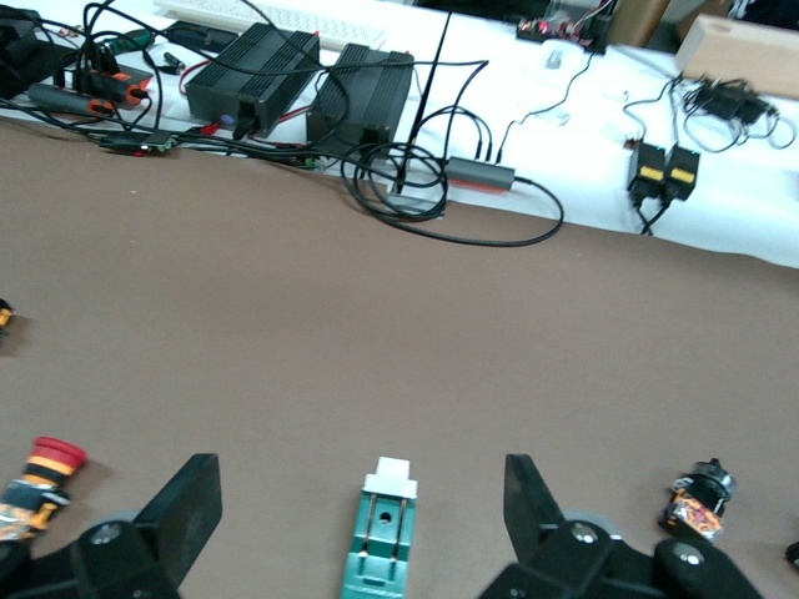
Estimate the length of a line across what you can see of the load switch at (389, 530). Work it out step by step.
Real size ≈ 4.0 cm
Endpoints: (355, 526), (412, 534)
Size in pixels = sqrt((412 - 355)^2 + (534 - 526)^2) = 58 px
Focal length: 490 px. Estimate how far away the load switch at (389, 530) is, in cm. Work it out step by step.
Depth = focal length * real size / size in pixels = 490 * 4.0 / 58 = 33.8 cm
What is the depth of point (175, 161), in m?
0.640
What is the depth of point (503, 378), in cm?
48.2
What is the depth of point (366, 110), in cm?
67.8
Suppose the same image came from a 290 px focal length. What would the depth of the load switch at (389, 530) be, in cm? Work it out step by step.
Depth = focal length * real size / size in pixels = 290 * 4.0 / 58 = 20.0 cm
